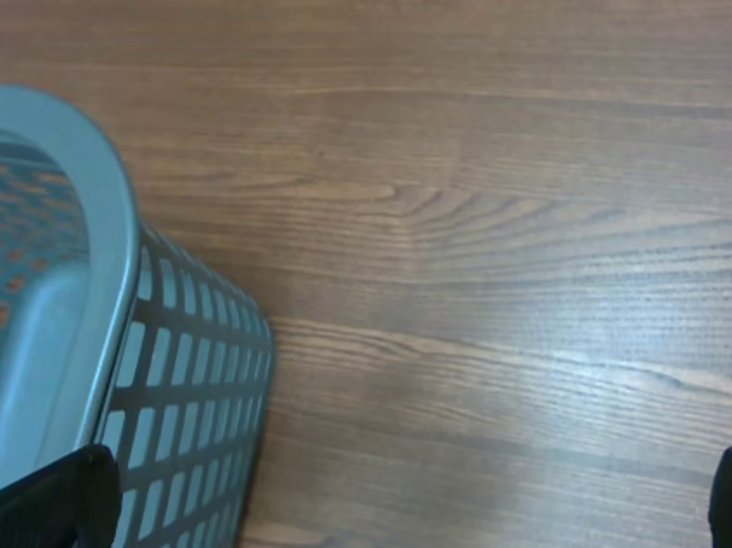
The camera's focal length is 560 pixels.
<question>So how far away from us is the spot at pixel x=165, y=30 in this picture (centimetres)? Leave out the unit.</question>
<answer>56.8</answer>
<question>Is the spot at pixel x=28, y=514 or the spot at pixel x=551, y=30 the nearer one?</question>
<answer>spot at pixel x=28, y=514</answer>
<question>What is the Euclidean distance between the spot at pixel x=28, y=514 and the spot at pixel x=165, y=30 (centimetres)? Leave out the unit.</question>
<answer>58.5</answer>
<question>Could you check which is nearer to the camera, the spot at pixel x=379, y=412 or the spot at pixel x=243, y=360?</question>
<answer>spot at pixel x=243, y=360</answer>
<question>Please verify whether the lens is less than 20 cm from the spot at pixel x=571, y=178. Return a boolean.</question>
<answer>False</answer>
<question>Give me the depth of the spot at pixel x=303, y=538. In centimetres, please. Leave out the unit.</question>
<answer>44.1</answer>
